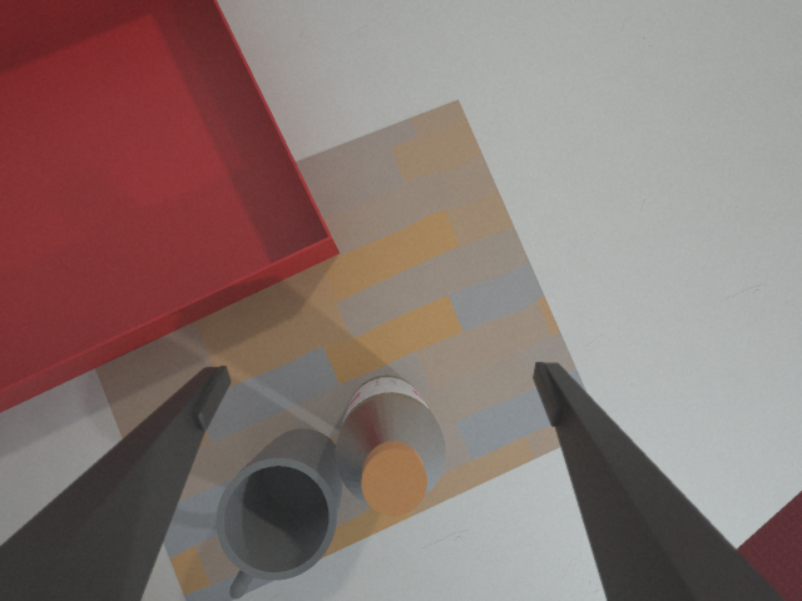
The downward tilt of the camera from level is 85 degrees.
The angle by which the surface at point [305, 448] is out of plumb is 1 degree.
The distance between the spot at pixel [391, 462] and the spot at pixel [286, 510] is 18 cm.
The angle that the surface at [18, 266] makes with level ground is 0 degrees.
